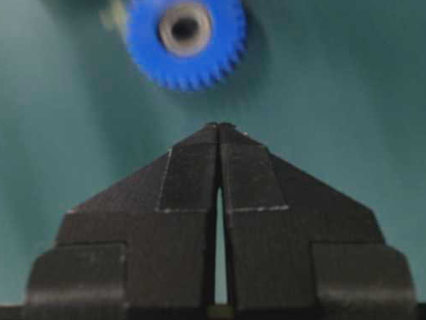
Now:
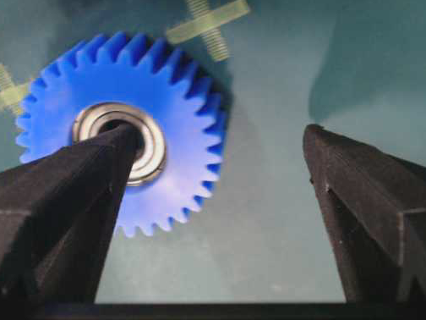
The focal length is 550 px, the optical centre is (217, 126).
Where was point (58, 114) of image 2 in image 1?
[152, 7]
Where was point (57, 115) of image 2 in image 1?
[151, 8]
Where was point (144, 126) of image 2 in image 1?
[201, 17]
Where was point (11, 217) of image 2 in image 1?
on the gripper
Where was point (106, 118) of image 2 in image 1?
[179, 12]
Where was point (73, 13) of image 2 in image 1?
out of view
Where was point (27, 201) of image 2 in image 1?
on the gripper
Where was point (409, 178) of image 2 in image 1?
on the gripper
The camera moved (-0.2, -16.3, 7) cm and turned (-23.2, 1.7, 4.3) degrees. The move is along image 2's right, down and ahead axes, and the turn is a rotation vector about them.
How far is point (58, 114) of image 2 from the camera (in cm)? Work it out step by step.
Match in image 1: (152, 7)
Lens distortion: small
Corrected for the turn = (152, 7) rotated by (23.2, -1.7, -4.3) degrees = (101, -258)
Disparity in y = -258 − 114 = -372 px
Pixels from centre = -258 − 126 = -384 px
Depth = (focal length × move down − pixels from centre × move ahead) ÷ disparity = (550 × (-16.3) − (-384) × 7) ÷ (-372) = (-8965 − (-2688)) ÷ (-372) = -6277 ÷ (-372) = 16.9 cm
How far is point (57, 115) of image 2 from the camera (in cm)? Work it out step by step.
Match in image 1: (151, 8)
Lens distortion: small
Corrected for the turn = (151, 8) rotated by (23.2, -1.7, -4.3) degrees = (100, -257)
Disparity in y = -257 − 115 = -372 px
Pixels from centre = -257 − 126 = -383 px
Depth = (focal length × move down − pixels from centre × move ahead) ÷ disparity = (550 × (-16.3) − (-383) × 7) ÷ (-372) = (-8965 − (-2681)) ÷ (-372) = -6284 ÷ (-372) = 16.9 cm
